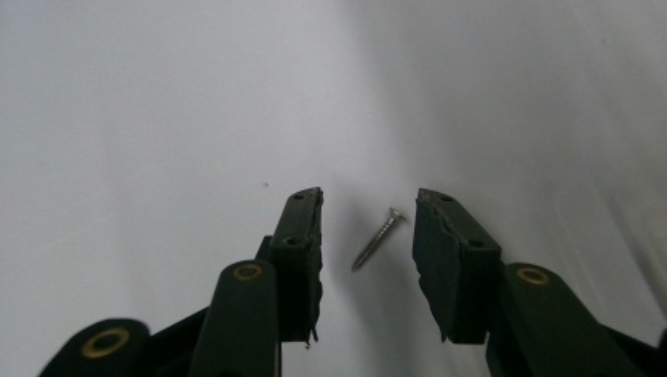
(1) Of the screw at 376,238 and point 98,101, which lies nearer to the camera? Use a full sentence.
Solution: In the comparison between the screw at 376,238 and point 98,101, the closer to the camera is the screw at 376,238.
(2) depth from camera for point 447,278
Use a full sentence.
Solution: From the viewpoint of this photo, point 447,278 is 7.5 centimetres away.
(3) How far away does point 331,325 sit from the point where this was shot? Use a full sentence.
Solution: In camera coordinates, point 331,325 has a depth of 11.6 centimetres.
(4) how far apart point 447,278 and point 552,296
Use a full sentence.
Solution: Measured point to point, point 447,278 and point 552,296 are 2.0 centimetres apart.
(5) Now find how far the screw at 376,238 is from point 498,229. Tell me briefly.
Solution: Straight-line distance, point 498,229 to the screw at 376,238: 4.0 centimetres.
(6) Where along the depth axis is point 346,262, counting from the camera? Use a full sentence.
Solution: The camera's distance to point 346,262 comes out to 11.9 centimetres.
